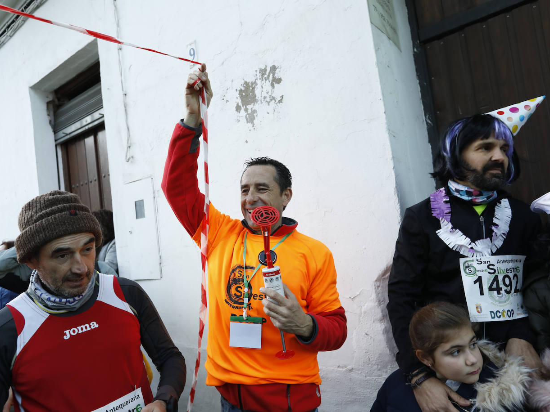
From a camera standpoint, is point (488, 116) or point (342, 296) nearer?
point (488, 116)

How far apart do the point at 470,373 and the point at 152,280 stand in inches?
111

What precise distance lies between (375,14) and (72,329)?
2.28 metres

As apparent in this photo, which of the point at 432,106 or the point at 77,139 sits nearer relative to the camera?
the point at 432,106

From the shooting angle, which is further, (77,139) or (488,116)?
(77,139)

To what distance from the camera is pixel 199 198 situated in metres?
2.02

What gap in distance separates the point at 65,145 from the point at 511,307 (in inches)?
210

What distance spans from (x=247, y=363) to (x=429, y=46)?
7.74 ft

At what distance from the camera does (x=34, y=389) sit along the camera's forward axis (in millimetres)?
1371

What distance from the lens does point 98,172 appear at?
4.97m

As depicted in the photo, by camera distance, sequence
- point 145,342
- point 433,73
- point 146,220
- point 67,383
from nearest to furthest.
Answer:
1. point 67,383
2. point 145,342
3. point 433,73
4. point 146,220

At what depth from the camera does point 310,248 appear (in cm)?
187

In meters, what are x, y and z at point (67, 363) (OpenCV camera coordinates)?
(-0.71, 0.54, 1.41)

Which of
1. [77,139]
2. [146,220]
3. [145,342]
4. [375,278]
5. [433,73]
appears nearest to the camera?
[145,342]

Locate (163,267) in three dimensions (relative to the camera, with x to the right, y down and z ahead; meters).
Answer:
(-0.98, 0.55, 3.63)

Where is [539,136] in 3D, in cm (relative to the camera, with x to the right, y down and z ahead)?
(153, -40, 240)

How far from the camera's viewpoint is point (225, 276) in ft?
5.98

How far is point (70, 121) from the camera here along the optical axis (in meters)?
5.11

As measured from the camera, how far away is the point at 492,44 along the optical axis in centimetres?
254

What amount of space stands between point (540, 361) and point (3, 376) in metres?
1.98

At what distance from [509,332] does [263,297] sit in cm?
109

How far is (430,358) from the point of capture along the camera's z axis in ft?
5.49

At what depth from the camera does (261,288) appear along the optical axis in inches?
59.5
